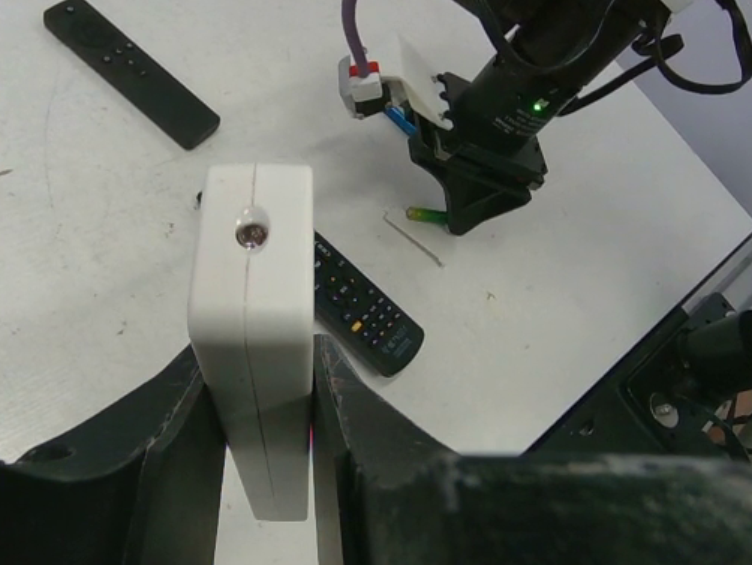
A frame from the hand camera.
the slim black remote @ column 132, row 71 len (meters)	0.15
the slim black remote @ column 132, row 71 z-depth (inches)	17
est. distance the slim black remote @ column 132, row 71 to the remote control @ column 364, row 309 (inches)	10
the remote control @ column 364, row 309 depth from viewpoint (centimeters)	41
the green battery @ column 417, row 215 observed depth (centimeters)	48
